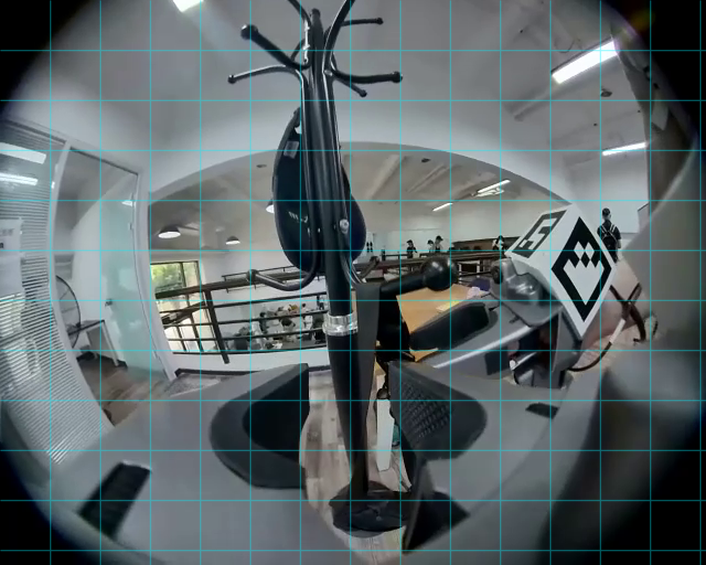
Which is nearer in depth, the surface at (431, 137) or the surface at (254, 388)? surface at (254, 388)
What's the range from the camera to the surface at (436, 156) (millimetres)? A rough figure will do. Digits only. 1477
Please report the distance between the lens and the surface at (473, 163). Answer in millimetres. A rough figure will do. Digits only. 1532
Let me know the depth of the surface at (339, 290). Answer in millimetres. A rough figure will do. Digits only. 190
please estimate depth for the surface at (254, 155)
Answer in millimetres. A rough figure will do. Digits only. 1188
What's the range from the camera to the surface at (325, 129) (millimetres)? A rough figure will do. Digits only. 160
